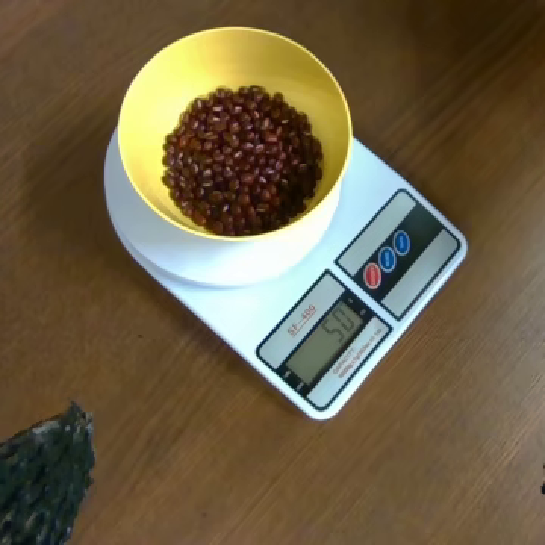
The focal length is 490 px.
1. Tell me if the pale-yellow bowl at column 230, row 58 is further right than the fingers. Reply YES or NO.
NO
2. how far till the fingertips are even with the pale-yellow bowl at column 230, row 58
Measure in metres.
Around 0.235 metres forward.
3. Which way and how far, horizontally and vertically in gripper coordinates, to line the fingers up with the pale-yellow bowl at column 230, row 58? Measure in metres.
Shift 0.055 metres left and 0.059 metres up.
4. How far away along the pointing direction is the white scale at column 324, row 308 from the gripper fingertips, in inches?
7.6 inches or so.
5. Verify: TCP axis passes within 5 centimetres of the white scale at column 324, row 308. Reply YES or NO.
NO
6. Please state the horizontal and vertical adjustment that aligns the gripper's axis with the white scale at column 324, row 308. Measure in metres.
Go 0.002 metres left and 0.081 metres down.
